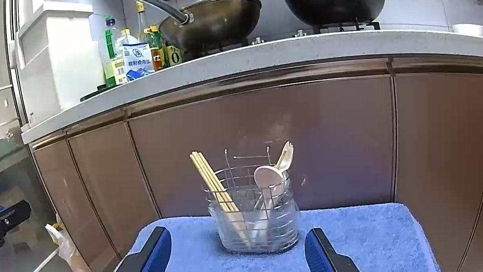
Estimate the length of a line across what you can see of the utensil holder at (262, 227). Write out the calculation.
True size ≈ 14.3 cm
Opposite edges: (208, 211), (292, 191)
Apparent size = √((292 - 208)² + (211 - 191)²) = 86 px
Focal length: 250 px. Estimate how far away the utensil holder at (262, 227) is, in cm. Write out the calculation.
Depth = focal length · true size / apparent size = 250 · 14.3 / 86 = 41.6 cm
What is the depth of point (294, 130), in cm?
44.8
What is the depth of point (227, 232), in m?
0.416
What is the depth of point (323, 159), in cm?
45.8
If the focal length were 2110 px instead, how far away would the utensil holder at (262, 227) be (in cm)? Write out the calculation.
Depth = focal length · true size / apparent size = 2110 · 14.3 / 86 = 350.8 cm
